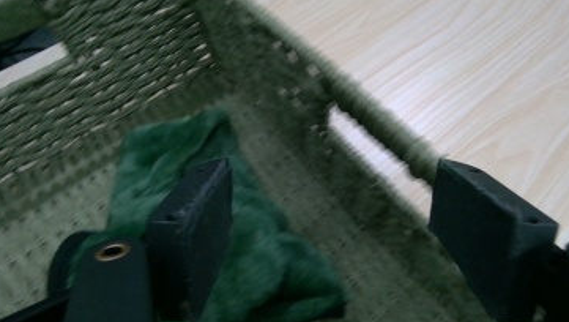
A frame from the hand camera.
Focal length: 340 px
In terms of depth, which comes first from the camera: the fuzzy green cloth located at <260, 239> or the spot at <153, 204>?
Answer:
The fuzzy green cloth located at <260, 239>
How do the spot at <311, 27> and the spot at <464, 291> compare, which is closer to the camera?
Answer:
The spot at <464, 291>
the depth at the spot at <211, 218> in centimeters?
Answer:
9 centimeters
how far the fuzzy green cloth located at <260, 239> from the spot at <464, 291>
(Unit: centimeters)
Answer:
11 centimeters
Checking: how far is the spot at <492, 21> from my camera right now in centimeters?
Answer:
32 centimeters
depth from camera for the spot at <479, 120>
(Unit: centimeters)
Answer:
27 centimeters
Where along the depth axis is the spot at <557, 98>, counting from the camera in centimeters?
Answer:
27 centimeters
